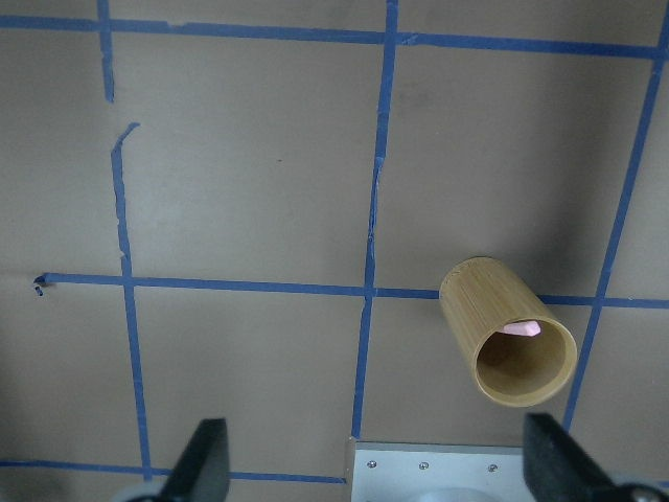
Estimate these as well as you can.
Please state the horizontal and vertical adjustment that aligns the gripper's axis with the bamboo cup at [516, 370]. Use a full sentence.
The gripper should go 14.4 cm to the right and 7.5 cm down.
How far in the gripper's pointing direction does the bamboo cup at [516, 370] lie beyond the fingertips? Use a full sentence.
The along-axis distance from the fingertips to the bamboo cup at [516, 370] works out to 25.5 cm.
